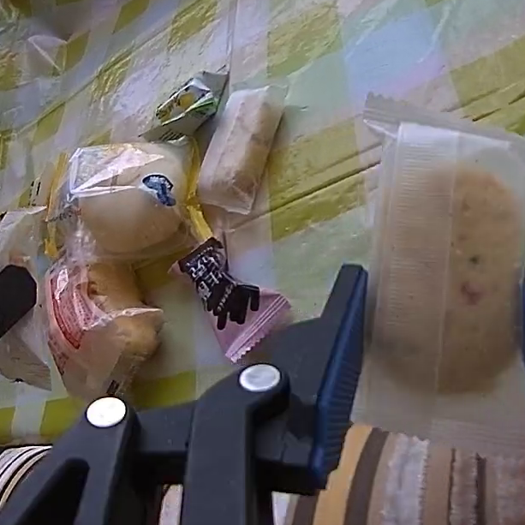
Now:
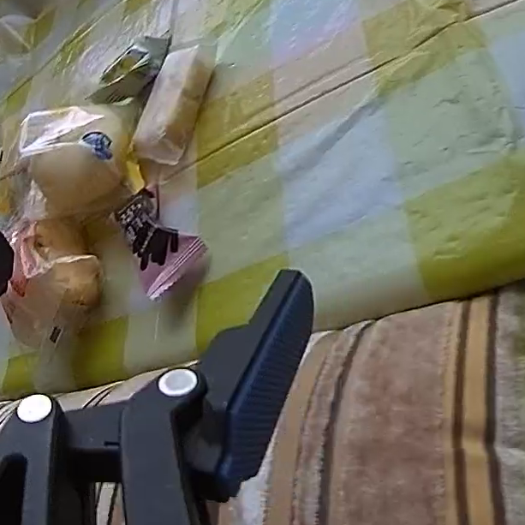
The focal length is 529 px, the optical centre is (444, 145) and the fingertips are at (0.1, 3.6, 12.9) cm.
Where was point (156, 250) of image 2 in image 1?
[234, 308]
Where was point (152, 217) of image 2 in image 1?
[226, 271]
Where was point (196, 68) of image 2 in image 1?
[265, 111]
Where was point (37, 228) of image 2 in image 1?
[89, 274]
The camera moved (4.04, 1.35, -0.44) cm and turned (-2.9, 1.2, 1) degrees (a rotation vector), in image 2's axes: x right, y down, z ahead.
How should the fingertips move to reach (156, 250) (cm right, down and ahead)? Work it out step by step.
Match in image 1: (234, 308)
Lens distortion: too large to triangulate
Depth by eye ≈ 22.1 cm
Right of the camera ≈ -13.7 cm
Down from the camera ≈ 5.0 cm
Offset = (right, down, depth) - fingertips = (-13.7, 5.0, 22.1) - (0.1, 3.6, 12.9) = (-13.8, 1.4, 9.2) cm
If I closed now, would that point be between the fingertips? no
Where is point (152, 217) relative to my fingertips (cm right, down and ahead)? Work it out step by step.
Match in image 1: (226, 271)
Lens distortion: too large to triangulate
Depth by eye ≈ 24.4 cm
Right of the camera ≈ -15.2 cm
Down from the camera ≈ 3.8 cm
Offset = (right, down, depth) - fingertips = (-15.2, 3.8, 24.4) - (0.1, 3.6, 12.9) = (-15.3, 0.2, 11.5) cm
If I closed now, would that point be between the fingertips? no
